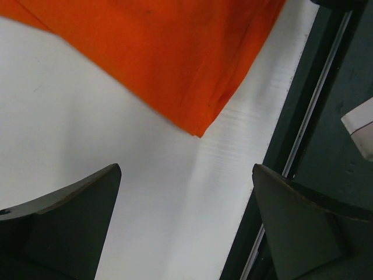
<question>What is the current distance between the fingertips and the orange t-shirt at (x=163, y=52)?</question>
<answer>The fingertips are 3.5 in from the orange t-shirt at (x=163, y=52).</answer>
